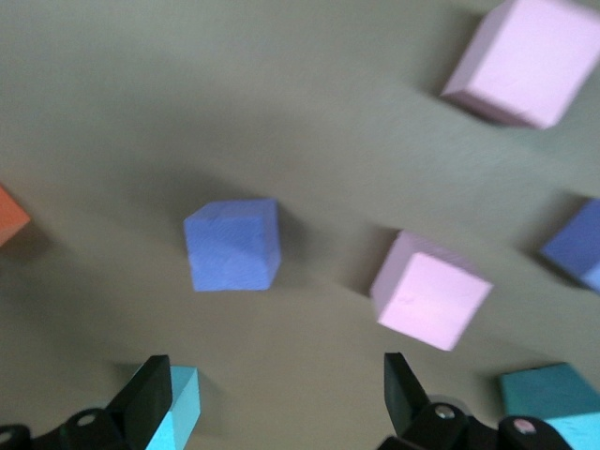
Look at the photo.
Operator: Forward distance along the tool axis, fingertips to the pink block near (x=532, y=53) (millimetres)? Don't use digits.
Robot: sixty-nine millimetres
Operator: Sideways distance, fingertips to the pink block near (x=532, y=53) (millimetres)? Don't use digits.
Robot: one hundred fifty millimetres to the right
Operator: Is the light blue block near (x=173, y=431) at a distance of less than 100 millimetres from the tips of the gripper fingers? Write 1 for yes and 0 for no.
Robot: 0
